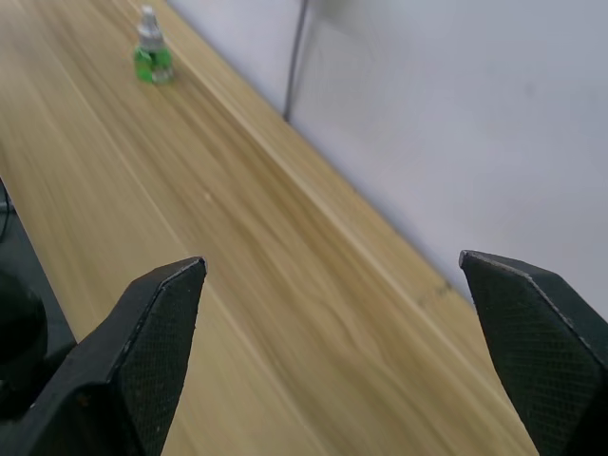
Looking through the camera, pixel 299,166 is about 41 centimeters away.
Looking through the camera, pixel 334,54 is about 41 centimeters away.
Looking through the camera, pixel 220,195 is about 36 centimeters away.
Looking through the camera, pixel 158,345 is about 7 centimeters away.
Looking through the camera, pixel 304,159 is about 42 centimeters away.
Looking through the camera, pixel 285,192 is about 38 centimeters away.
